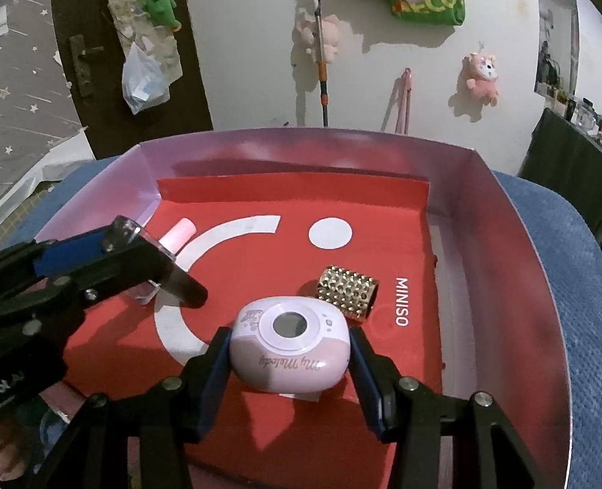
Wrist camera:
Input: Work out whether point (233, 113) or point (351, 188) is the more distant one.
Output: Point (233, 113)
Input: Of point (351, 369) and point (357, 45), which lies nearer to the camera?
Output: Point (351, 369)
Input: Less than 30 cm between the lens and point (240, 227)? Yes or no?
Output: Yes
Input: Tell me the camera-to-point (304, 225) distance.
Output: Roughly 21.3 cm
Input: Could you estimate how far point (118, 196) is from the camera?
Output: Roughly 21.8 cm
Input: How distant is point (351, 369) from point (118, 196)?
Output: Roughly 25.5 cm
